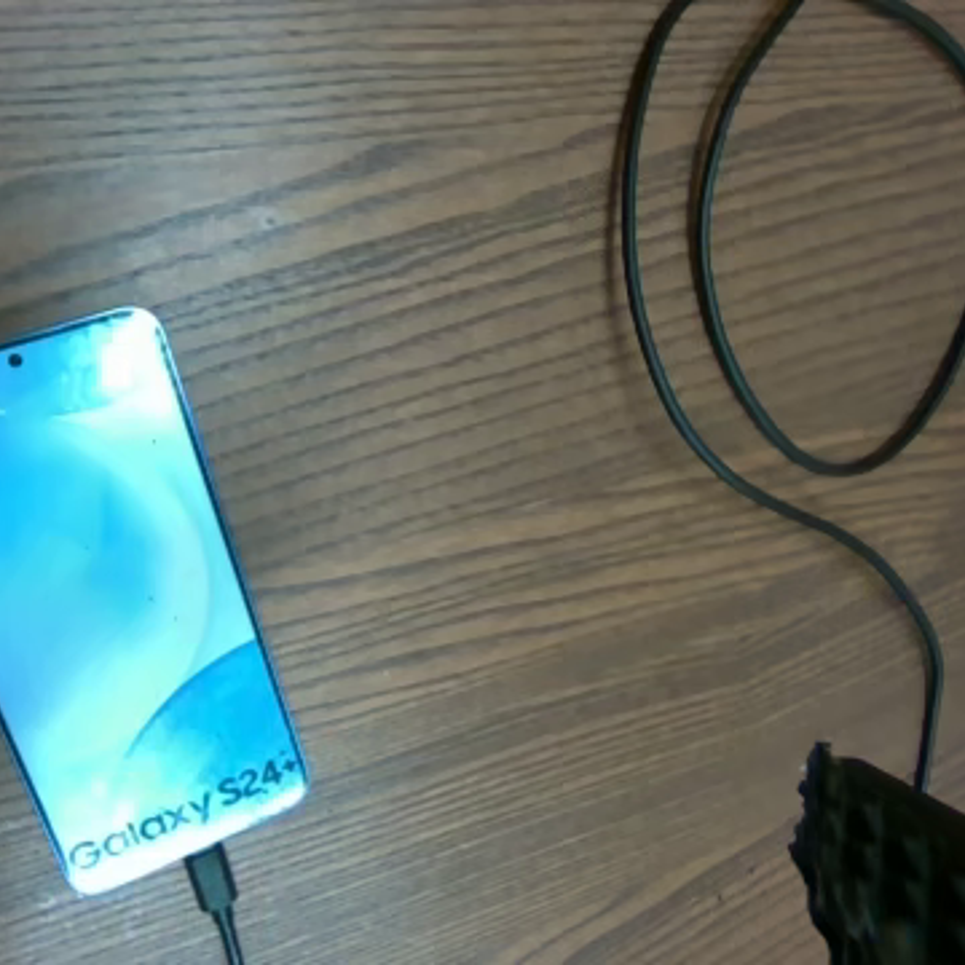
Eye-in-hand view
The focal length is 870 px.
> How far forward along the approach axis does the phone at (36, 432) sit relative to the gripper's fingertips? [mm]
Roughly 136 millimeters
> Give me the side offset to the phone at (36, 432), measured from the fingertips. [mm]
Left 92 millimeters
